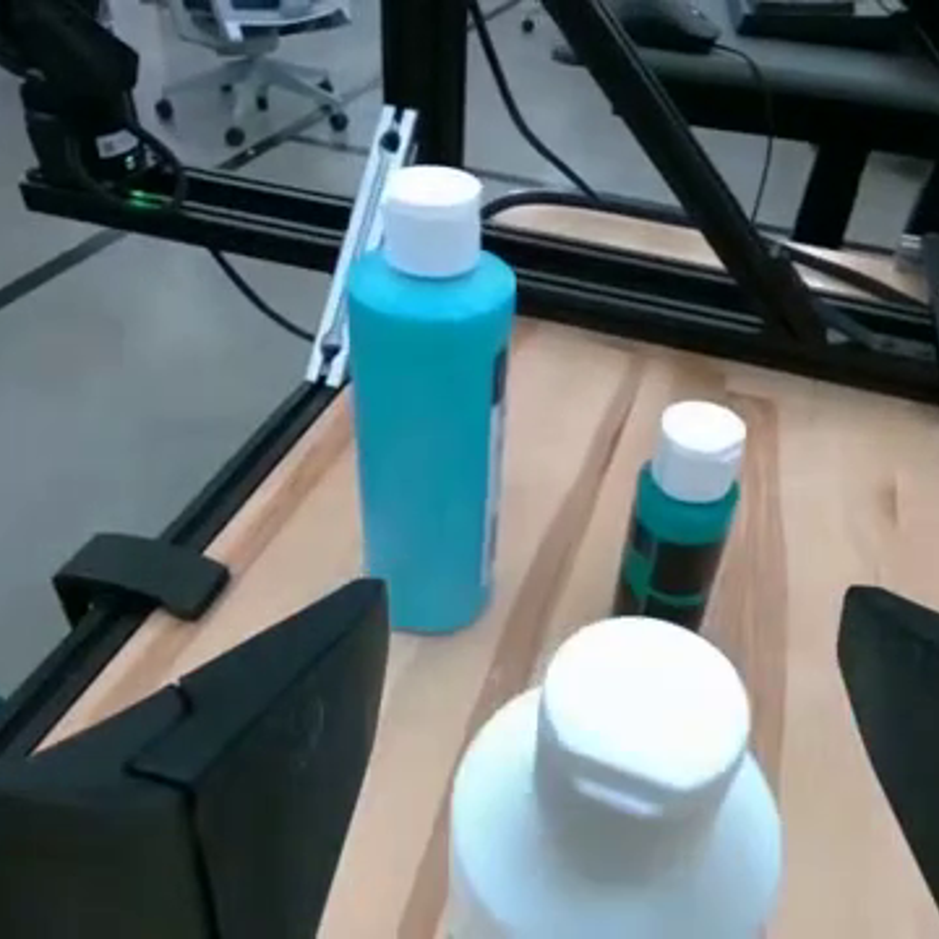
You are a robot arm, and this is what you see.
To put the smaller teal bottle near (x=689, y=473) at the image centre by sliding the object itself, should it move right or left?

Left.

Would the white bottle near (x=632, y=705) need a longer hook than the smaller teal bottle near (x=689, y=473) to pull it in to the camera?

No.

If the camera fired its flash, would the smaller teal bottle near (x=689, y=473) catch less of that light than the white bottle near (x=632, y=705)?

Yes.

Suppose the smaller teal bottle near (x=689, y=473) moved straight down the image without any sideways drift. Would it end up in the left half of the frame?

No.

